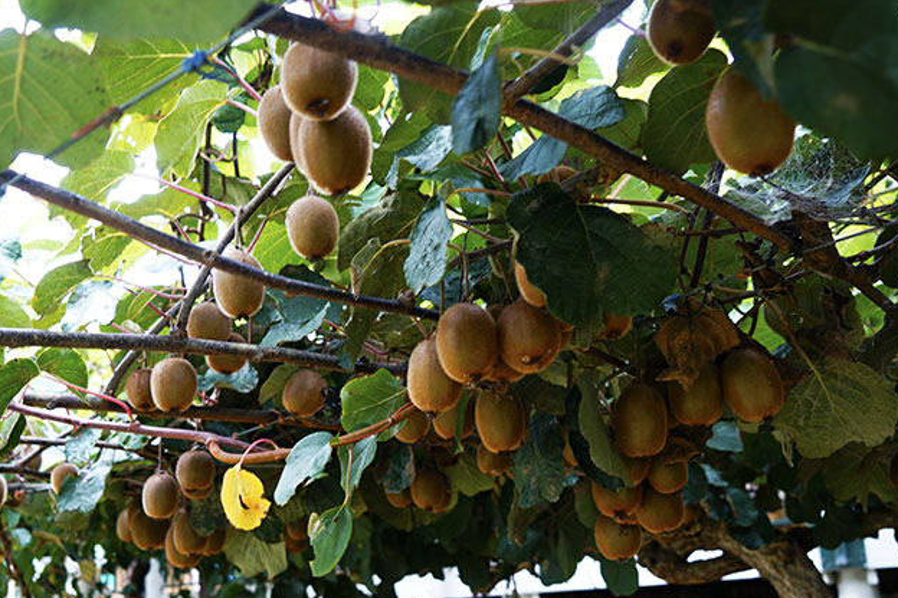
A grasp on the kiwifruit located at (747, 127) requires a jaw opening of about 48mm.
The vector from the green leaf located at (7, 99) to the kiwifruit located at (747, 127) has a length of 454mm.
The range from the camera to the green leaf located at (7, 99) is 645mm.
